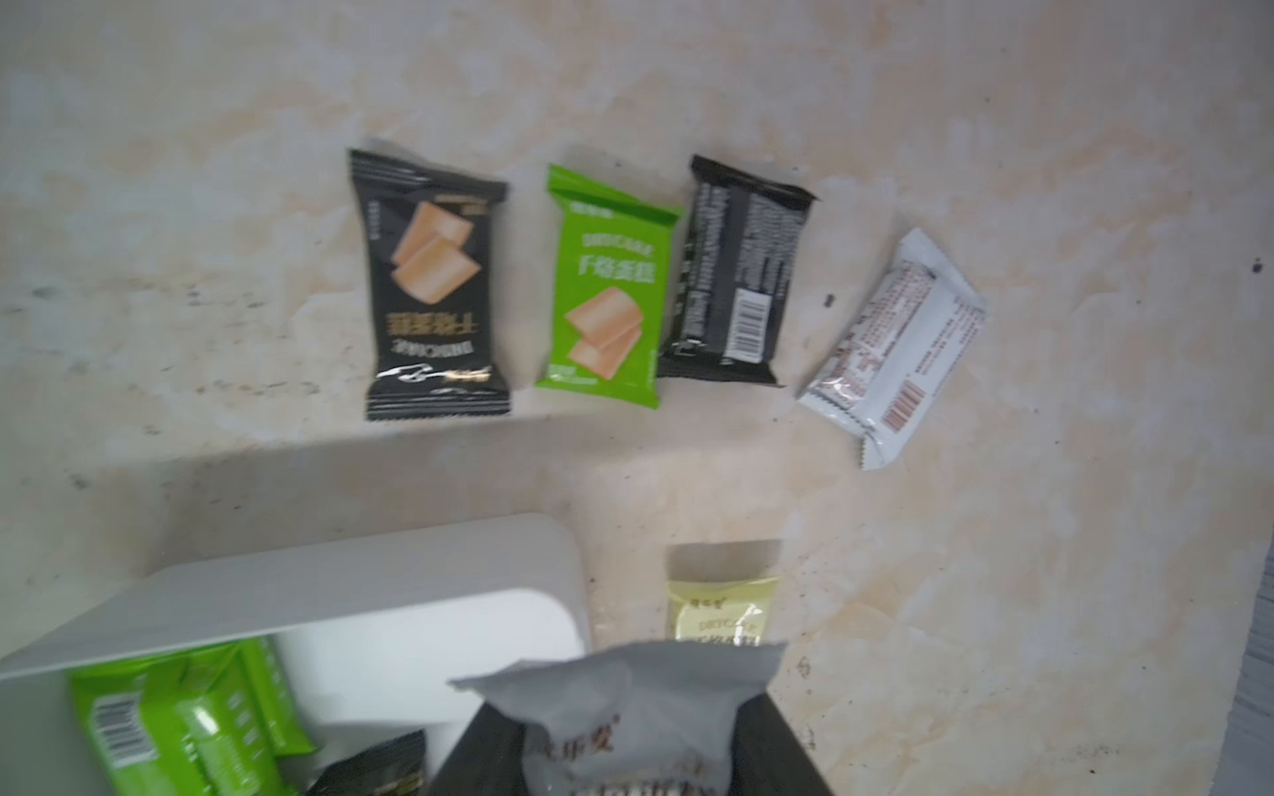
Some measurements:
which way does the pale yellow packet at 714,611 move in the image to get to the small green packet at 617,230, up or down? Up.
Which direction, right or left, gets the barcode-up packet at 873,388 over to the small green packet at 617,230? Left.
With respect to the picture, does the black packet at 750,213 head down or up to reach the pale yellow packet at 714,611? Down.
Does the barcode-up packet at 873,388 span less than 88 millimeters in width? Yes.
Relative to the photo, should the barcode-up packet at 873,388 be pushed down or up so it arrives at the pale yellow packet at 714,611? Down.
